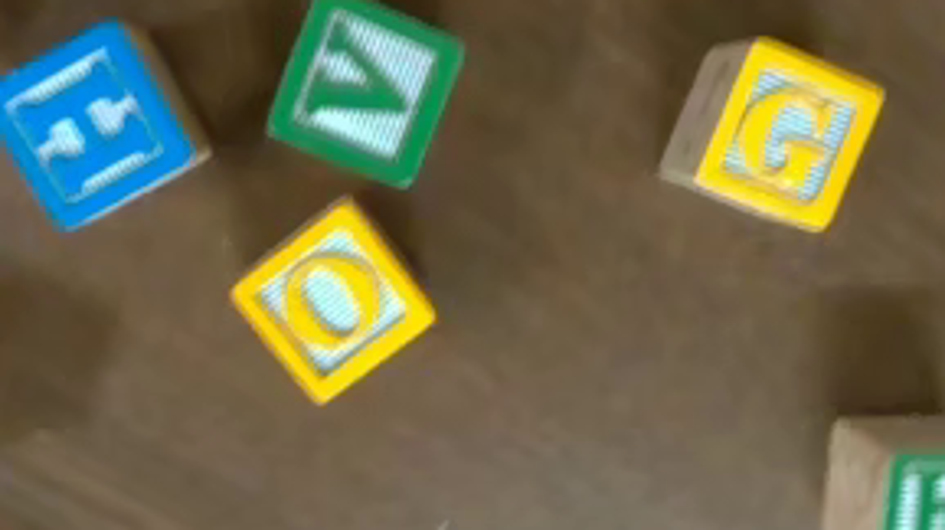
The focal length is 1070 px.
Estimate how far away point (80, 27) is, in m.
0.225
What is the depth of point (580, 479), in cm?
26.2
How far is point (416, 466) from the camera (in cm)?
25.7
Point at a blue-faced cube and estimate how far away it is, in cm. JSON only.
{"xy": [86, 112], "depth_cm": 20.0}
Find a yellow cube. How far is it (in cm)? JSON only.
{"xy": [328, 296], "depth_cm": 21.4}
